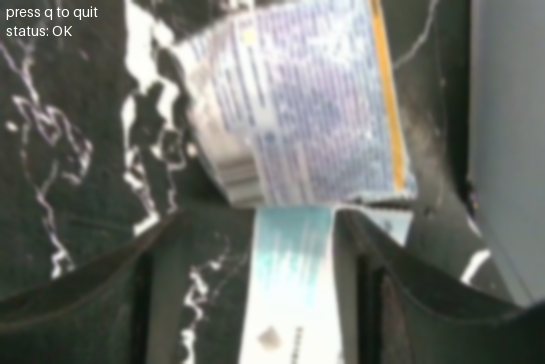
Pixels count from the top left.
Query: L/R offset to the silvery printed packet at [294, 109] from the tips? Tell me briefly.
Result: Something like 1.1 cm right.
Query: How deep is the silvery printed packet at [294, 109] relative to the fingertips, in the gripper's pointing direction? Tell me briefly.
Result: That'd be 3.3 cm.
